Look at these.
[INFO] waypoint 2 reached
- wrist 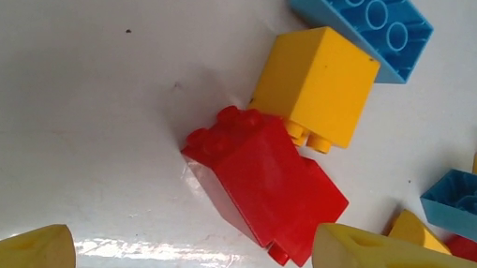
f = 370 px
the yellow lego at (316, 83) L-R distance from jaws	Right: 47mm.
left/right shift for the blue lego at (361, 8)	Right: 73mm.
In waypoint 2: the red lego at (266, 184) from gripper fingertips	48mm.
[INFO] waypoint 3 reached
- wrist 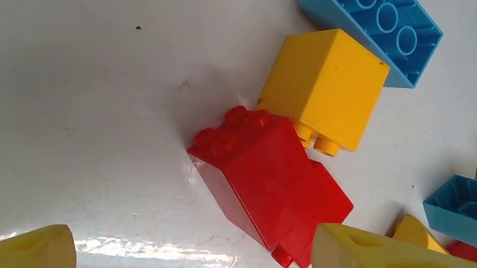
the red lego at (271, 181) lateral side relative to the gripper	Right.
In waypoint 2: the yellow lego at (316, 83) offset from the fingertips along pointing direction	59mm.
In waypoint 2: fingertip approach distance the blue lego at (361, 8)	92mm.
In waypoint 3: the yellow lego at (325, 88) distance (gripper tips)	78mm.
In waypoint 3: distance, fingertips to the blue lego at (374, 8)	127mm.
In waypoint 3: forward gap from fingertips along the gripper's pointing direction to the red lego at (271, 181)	37mm.
